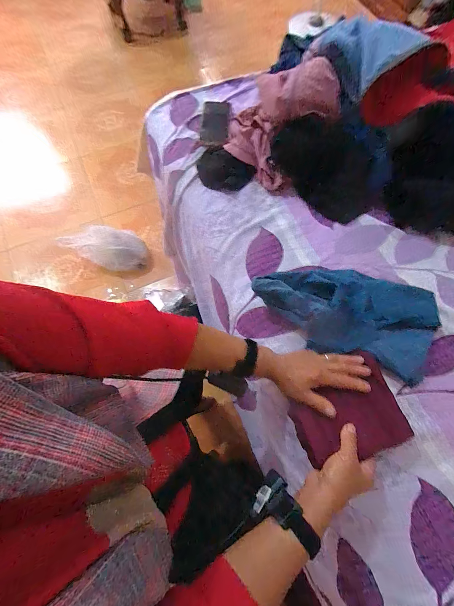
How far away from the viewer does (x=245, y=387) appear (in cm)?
41.1

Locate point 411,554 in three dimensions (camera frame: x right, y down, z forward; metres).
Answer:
(0.278, 0.377, 0.322)

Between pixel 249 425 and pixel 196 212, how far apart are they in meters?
0.544

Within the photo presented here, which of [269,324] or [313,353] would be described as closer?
[313,353]

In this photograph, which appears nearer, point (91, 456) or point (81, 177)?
point (91, 456)

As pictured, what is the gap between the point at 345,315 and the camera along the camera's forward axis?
1.501 feet

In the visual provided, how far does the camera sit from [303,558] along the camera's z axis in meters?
0.267

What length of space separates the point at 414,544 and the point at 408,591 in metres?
0.062

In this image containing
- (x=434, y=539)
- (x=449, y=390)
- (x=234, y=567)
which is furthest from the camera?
(x=449, y=390)

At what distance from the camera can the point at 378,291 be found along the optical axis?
0.483 meters

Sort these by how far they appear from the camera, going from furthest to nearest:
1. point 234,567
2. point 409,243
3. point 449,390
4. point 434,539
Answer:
point 409,243
point 449,390
point 434,539
point 234,567

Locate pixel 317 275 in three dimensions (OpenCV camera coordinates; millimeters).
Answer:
(174, -45, 478)

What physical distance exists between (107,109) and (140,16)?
0.689m

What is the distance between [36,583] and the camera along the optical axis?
15.4 centimetres

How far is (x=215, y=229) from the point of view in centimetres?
59.8

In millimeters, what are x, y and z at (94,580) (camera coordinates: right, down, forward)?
(-99, 210, 170)

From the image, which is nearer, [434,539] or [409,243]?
[434,539]

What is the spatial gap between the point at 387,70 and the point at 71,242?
4.089 ft

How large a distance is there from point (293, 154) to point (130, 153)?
1.411m

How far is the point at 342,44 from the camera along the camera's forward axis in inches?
21.34

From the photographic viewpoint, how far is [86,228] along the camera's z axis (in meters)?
1.213

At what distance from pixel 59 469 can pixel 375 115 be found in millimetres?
719

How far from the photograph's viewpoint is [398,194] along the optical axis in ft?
1.859
